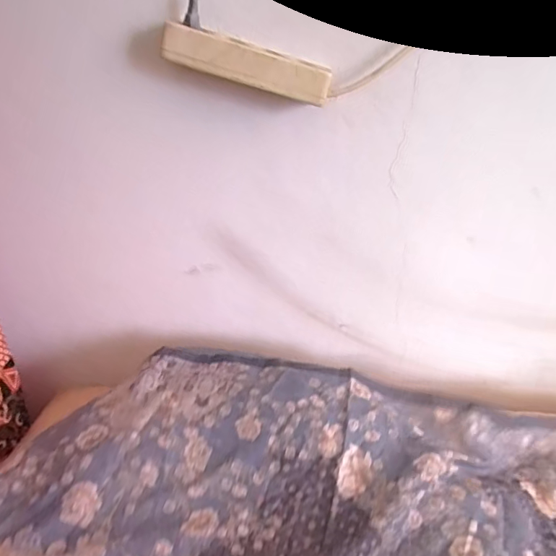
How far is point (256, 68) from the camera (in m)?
0.543
